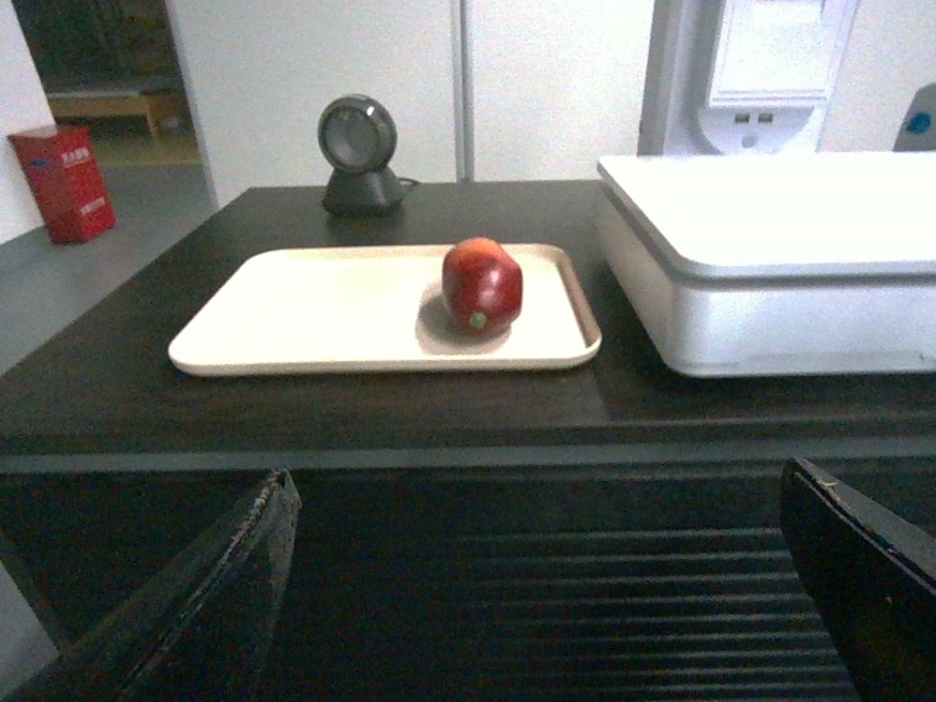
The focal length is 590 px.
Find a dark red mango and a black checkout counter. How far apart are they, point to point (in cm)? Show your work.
Dark red mango: at (481, 285), depth ≈ 40.5 cm
Black checkout counter: at (221, 402), depth ≈ 37.3 cm
Offset in the image plane ≈ 18.3 cm
Depth offset = 40.5 - 37.3 = 3.2 cm
Total distance = √(offset in the image plane² + depth offset²) = √(18.3² + 3.2²) = 18.6 cm
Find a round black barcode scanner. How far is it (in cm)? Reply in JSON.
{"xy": [361, 154], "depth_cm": 70.1}
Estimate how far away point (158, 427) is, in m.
0.353
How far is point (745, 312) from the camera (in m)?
0.334
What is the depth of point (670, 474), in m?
0.357
